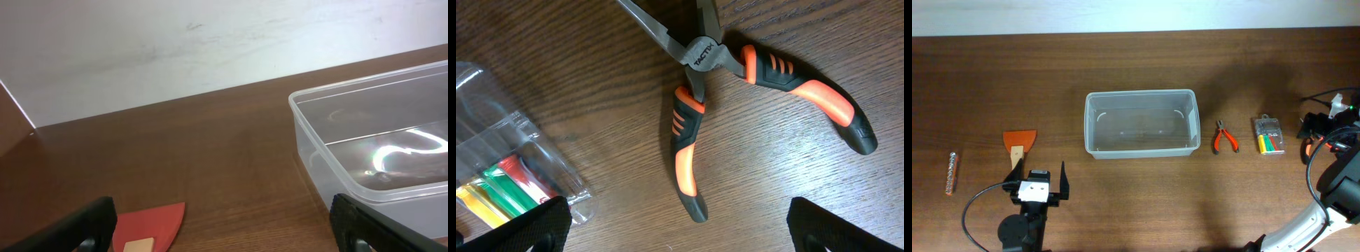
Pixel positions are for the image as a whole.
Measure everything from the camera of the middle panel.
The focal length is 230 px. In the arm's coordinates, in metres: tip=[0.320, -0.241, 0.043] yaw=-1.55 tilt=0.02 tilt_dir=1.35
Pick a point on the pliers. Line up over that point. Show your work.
Pliers: at (697, 105)
Going straight down, the gripper lands at: (679, 161)
Error right in the image ≈ 0.009 m
Error up in the image ≈ 0.034 m
Image right, in the arm's axes = (cos(yaw), sin(yaw)) = (cos(-1.55), sin(-1.55)) = (0.021, -1.000)
Image up, in the arm's axes = (-sin(yaw), cos(yaw)) = (1.000, 0.021)
Move = error right * image right + error up * image up = 0.009 * (0.021, -1.000) + 0.034 * (1.000, 0.021) = (0.034, -0.008) m
Target = tip + move = (0.320, -0.241) + (0.034, -0.008) = (0.354, -0.249) m
Length of the move = sqrt(0.034^2 + (-0.008)^2) = 0.035 m
Lined up before the move (within 0.02 m)? 0.035 >= 0.02, so no
